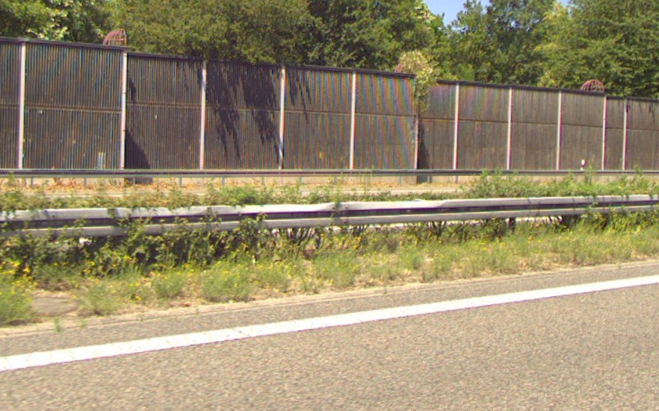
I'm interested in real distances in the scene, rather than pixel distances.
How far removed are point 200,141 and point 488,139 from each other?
1887cm

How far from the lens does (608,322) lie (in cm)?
703

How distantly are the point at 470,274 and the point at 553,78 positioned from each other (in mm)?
48171

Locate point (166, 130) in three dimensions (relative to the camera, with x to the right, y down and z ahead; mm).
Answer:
(-7010, -3097, 31012)

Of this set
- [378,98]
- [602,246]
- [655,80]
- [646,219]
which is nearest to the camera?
[602,246]

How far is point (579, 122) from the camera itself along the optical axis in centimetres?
4796

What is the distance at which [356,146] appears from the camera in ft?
121

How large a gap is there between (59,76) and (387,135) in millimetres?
17080

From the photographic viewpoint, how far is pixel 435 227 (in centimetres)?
1121

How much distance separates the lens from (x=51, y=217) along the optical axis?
7396mm

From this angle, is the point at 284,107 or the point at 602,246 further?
the point at 284,107

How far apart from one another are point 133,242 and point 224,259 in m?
1.06

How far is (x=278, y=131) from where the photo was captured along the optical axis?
112ft

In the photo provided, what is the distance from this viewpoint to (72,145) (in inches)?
1073

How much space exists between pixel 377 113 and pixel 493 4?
4380 centimetres

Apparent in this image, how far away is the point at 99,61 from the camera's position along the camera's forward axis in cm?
2742

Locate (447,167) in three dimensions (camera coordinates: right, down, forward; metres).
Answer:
(5.77, -1.88, 38.38)

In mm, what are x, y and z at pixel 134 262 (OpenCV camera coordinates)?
(-2123, 610, 7865)

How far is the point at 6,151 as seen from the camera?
26.0m

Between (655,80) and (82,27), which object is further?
(655,80)

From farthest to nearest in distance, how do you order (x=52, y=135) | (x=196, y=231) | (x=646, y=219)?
(x=52, y=135), (x=646, y=219), (x=196, y=231)

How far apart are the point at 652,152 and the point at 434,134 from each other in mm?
20981

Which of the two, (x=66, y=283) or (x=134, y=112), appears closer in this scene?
(x=66, y=283)
